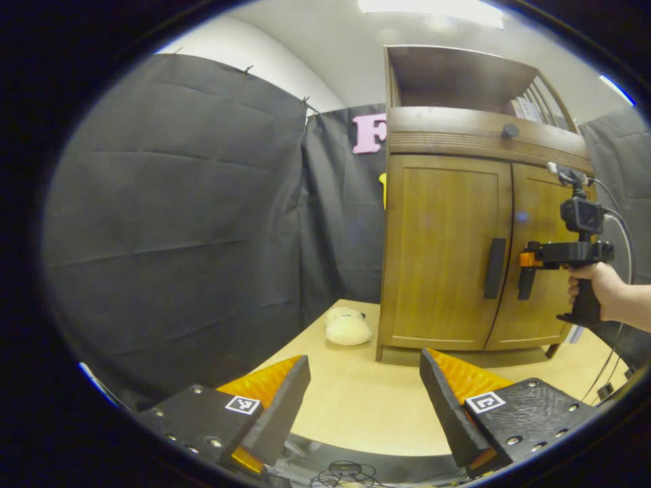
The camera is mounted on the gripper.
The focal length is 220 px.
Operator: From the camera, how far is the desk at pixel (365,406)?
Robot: 36.2 centimetres
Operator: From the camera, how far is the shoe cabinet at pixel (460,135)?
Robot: 33.5 centimetres
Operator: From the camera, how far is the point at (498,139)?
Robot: 29.4 centimetres
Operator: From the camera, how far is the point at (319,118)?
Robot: 128.2 centimetres
